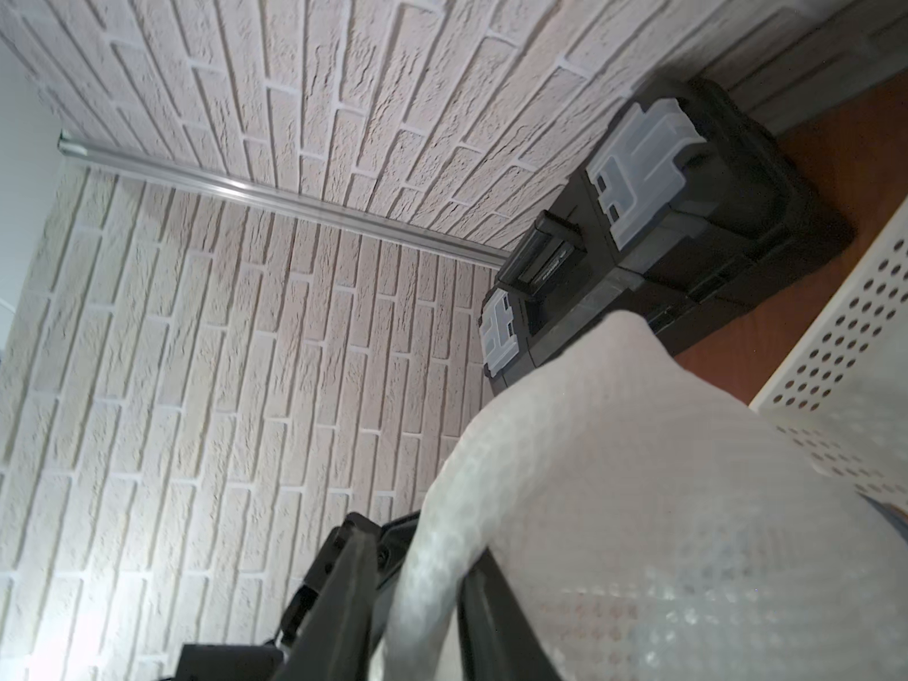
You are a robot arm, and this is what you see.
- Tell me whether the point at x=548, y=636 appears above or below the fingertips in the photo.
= below
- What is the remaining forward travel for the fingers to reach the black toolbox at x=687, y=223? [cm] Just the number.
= 28.7
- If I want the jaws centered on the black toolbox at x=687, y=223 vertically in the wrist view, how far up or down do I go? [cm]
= up: 2.0
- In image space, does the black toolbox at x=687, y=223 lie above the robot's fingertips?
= yes
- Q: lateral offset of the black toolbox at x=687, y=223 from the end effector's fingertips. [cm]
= right: 23.6
